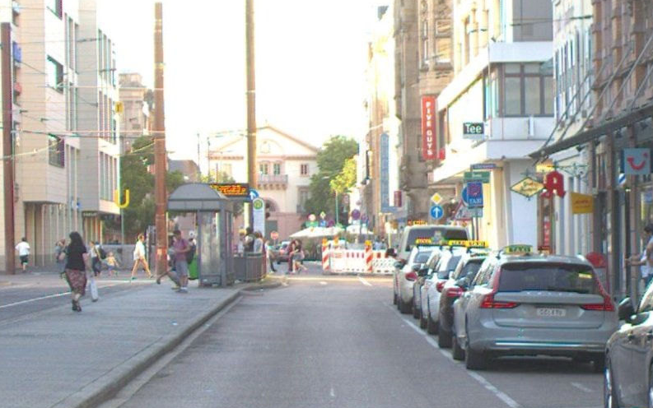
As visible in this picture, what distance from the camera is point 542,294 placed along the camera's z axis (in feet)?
112

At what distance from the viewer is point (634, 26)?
2609 inches

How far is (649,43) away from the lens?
62580mm

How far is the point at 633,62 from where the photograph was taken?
66.2m
